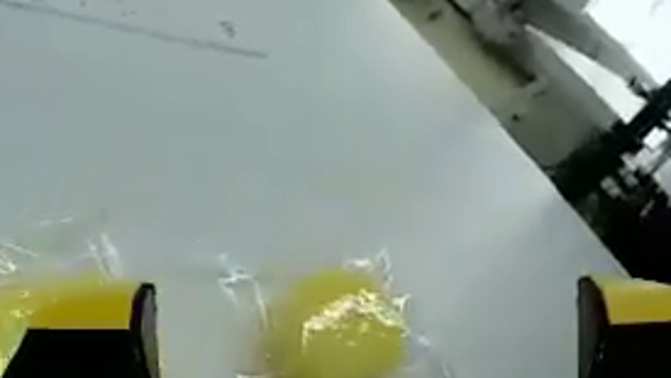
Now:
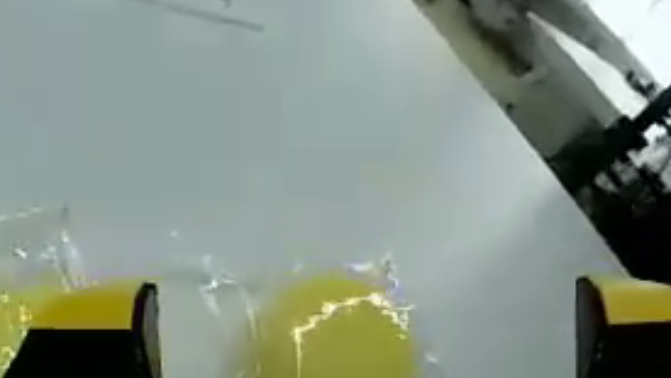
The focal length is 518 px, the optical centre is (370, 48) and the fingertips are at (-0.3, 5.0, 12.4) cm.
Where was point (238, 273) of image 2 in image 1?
[252, 269]
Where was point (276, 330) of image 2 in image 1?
[285, 320]
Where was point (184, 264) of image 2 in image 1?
[203, 261]
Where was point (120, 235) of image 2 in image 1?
[150, 235]
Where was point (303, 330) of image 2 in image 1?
[308, 322]
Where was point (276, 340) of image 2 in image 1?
[285, 329]
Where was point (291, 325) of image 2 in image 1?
[298, 317]
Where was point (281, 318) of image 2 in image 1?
[289, 309]
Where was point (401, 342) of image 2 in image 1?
[396, 330]
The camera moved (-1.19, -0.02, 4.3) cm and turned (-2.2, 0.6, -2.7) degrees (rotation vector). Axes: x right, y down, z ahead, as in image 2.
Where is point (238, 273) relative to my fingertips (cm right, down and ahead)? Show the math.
Match in image 1: (252, 269)
Lens distortion: large, but it has little effect on this depth
With the camera's turn undone = (252, 269) rotated by (2.2, -0.6, 2.7) degrees = (238, 241)
Disparity in y = 241 − 273 = -32 px
Pixels from centre = 241 − 48 = 193 px
Depth = (focal length × move down − pixels from centre × move ahead) / disparity = (518 × (-0.02) − 193 × 4.3) / (-32) = (-10.36 − 829.9) / (-32) = -840.26 / (-32) = 26.3 cm
Right of the camera ≈ -7.3 cm
Down from the camera ≈ 12.5 cm
Offset = (right, down, depth) − fingertips = (-7.3, 12.5, 26.3) − (-0.3, 5.0, 12.4) = (-7.0, 7.5, 13.9) cm
Would the fingertips close on that exact spot? no
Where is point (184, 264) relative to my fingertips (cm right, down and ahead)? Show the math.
Match in image 1: (203, 261)
Lens distortion: large, but it has little effect on this depth
With the camera's turn undone = (203, 261) rotated by (2.2, -0.6, 2.7) degrees = (190, 231)
Disparity in y = 231 − 264 = -33 px
Pixels from centre = 231 − 48 = 183 px
Depth = (focal length × move down − pixels from centre × move ahead) / disparity = (518 × (-0.02) − 183 × 4.3) / (-33) = (-10.36 − 786.9) / (-33) = -797.26 / (-33) = 24.2 cm
Right of the camera ≈ -9.7 cm
Down from the camera ≈ 11.3 cm
Offset = (right, down, depth) − fingertips = (-9.7, 11.3, 24.2) − (-0.3, 5.0, 12.4) = (-9.4, 6.3, 11.8) cm
Would the fingertips close on that exact spot? no
